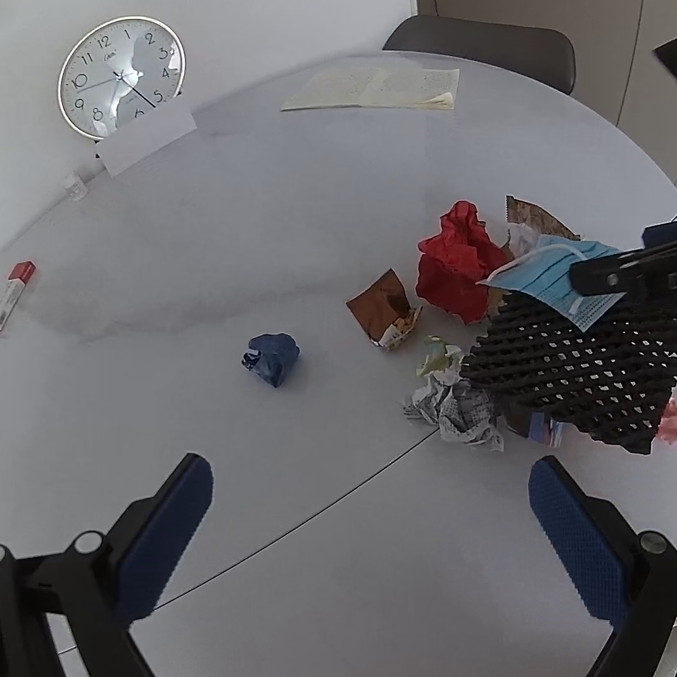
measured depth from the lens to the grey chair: 26.4 inches.
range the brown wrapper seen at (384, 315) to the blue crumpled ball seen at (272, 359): 3.8 inches.
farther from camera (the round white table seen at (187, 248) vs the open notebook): The open notebook.
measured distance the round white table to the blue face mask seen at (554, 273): 15.5 inches.
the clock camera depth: 18.4 inches.
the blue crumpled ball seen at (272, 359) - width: 1.6 inches.
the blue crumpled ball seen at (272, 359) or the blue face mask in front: The blue face mask.
